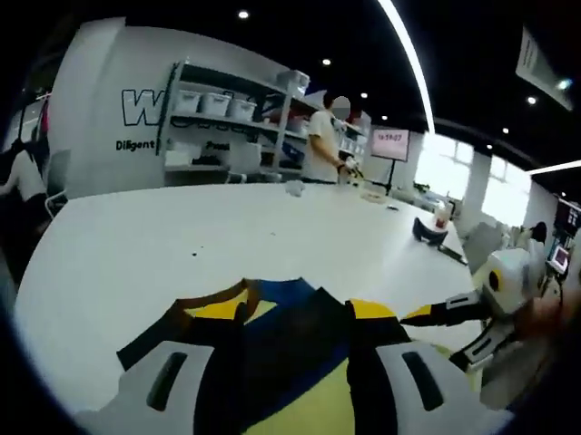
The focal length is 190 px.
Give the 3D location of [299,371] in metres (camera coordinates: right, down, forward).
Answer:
(0.005, 0.175, 0.168)

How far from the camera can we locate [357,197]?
1.33m

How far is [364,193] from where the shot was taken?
1456mm

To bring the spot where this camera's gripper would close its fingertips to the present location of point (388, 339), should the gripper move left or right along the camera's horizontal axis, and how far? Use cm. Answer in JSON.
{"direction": "right", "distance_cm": 3.7}

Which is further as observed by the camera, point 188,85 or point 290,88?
point 290,88

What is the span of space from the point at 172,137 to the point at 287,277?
8.005ft

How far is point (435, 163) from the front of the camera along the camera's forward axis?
157.38 inches

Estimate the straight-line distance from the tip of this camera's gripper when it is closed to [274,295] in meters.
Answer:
0.18

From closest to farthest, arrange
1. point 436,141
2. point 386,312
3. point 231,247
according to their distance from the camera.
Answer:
point 386,312 < point 231,247 < point 436,141

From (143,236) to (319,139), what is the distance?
151.5cm

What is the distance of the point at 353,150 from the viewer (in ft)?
13.84

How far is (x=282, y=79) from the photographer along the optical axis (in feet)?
8.04

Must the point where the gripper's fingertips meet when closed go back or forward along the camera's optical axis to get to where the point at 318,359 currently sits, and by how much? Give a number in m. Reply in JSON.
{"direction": "forward", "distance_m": 0.062}

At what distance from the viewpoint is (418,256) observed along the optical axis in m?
0.53

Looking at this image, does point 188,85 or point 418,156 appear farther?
point 418,156

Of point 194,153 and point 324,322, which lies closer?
point 324,322

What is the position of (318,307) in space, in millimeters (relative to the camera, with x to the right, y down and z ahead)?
(35, 136, 267)

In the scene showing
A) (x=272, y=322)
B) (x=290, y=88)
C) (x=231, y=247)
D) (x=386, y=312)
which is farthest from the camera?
(x=290, y=88)

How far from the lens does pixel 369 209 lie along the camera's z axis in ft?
3.43

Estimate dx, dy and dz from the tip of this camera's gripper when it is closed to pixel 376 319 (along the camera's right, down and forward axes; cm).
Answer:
(3.9, -0.5, -5.2)

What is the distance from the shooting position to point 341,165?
5.084 feet

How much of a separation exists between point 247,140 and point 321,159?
1687mm

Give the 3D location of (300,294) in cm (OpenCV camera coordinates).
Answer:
(0.9, 12.4, 29.2)

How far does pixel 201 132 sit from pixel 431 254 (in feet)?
8.90

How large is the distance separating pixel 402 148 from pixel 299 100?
5.289 ft

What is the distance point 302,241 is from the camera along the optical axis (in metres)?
0.51

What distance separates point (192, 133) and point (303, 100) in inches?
64.66
